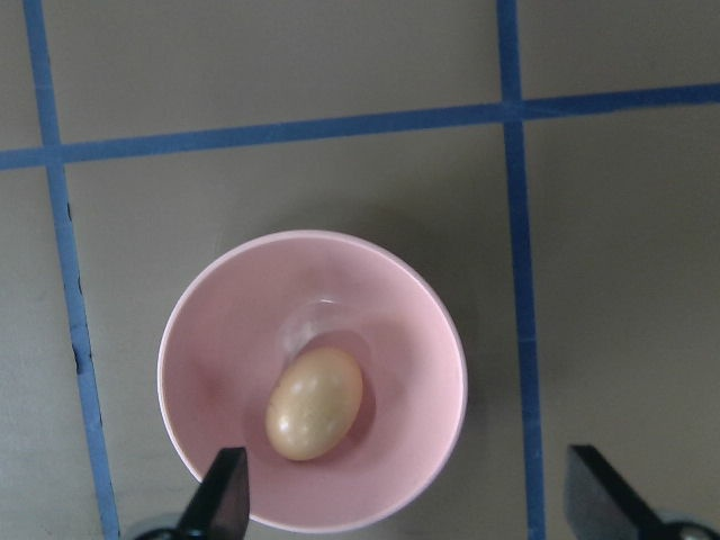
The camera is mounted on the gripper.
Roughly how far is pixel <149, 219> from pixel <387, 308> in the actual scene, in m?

About 0.134 meters apart.

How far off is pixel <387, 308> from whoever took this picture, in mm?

Maybe 260 millimeters.

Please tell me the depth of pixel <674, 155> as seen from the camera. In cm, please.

26.0 centimeters from the camera.

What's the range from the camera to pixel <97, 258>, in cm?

Pixel <97, 258> sits about 27.9 centimeters away.

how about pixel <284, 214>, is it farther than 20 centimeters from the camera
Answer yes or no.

Yes.

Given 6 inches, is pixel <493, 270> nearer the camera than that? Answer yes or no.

No.

